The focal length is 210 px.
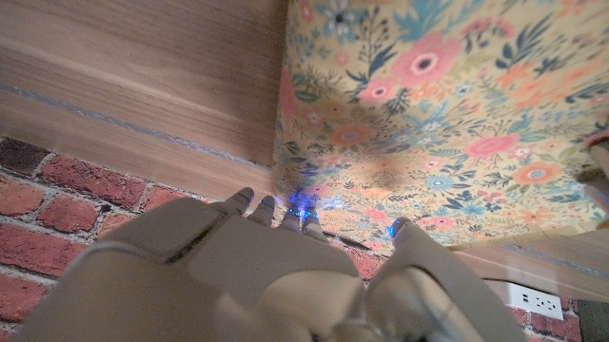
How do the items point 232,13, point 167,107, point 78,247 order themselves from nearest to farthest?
1. point 232,13
2. point 167,107
3. point 78,247

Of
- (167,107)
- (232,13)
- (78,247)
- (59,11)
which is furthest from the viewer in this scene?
(78,247)

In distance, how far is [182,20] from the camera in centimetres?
10.0

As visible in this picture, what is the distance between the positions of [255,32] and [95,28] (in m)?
0.096

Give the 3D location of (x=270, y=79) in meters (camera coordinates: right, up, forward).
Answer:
(-0.021, 0.052, 0.120)

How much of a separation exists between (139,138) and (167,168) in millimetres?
92

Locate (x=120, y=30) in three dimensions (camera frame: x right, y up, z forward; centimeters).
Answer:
(-10.1, 7.3, 11.4)

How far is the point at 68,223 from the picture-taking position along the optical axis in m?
0.398

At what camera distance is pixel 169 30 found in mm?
106

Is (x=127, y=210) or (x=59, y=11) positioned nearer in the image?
(x=59, y=11)

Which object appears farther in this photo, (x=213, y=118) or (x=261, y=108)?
(x=213, y=118)

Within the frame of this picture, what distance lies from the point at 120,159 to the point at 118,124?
171 millimetres

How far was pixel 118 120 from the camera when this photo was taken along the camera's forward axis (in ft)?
0.715

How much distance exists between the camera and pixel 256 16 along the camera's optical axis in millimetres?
90

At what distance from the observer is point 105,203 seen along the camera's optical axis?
0.419 metres

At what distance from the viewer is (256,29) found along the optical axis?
0.096m

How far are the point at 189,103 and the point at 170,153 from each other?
14.2cm

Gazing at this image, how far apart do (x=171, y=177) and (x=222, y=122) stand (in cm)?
27.1

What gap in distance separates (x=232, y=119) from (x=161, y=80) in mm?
50

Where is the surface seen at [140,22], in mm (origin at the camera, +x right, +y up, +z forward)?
(-84, 72, 106)

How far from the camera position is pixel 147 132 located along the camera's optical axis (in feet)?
0.742

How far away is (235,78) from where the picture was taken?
0.410ft

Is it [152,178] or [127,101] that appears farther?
[152,178]
